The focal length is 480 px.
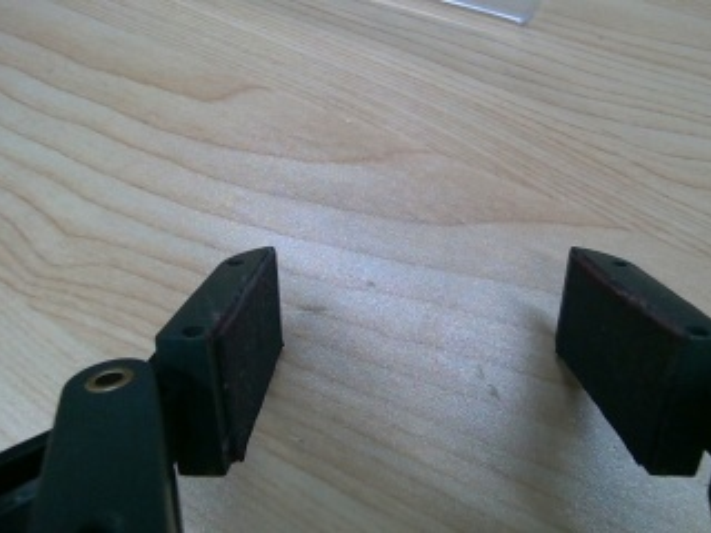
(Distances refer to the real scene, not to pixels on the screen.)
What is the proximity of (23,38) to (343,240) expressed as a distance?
0.439 feet

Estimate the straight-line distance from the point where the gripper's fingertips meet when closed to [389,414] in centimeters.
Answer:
2.8

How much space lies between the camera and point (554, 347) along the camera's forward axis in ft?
0.353

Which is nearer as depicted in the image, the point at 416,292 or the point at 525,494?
the point at 525,494

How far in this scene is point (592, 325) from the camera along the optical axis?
0.080m

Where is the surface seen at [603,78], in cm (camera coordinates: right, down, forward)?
(7.8, -5.9, 14.7)

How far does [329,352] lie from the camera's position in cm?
11.0

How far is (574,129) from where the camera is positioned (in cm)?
13.7

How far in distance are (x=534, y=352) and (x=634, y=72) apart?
10.2cm

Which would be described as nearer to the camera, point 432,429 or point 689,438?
point 689,438

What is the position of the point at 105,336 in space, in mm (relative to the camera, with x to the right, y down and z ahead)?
(-57, 16, 114)

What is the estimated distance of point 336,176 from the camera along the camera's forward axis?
13.3cm

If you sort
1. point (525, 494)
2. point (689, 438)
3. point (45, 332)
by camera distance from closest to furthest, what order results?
1. point (689, 438)
2. point (525, 494)
3. point (45, 332)

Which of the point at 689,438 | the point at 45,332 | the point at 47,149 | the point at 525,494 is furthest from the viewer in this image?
the point at 47,149

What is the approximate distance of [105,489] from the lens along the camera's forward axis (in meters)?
0.049

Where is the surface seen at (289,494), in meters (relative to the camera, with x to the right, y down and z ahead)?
(-0.013, 0.045, 0.096)

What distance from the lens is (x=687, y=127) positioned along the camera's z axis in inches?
5.36

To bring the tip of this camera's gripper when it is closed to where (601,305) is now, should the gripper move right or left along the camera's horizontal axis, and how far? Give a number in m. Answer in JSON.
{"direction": "right", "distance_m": 0.026}

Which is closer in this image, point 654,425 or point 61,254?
point 654,425

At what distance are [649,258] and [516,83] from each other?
0.067 metres

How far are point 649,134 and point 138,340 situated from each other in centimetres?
14.8

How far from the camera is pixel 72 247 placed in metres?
0.126

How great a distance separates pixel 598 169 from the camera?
0.130 metres

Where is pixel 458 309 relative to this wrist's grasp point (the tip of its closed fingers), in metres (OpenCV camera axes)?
(0.010, 0.004, 0.001)

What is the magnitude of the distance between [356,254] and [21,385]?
80mm

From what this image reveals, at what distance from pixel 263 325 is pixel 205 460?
24 mm

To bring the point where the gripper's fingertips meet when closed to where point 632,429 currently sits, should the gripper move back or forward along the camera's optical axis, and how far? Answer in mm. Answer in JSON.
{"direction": "back", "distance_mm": 41}
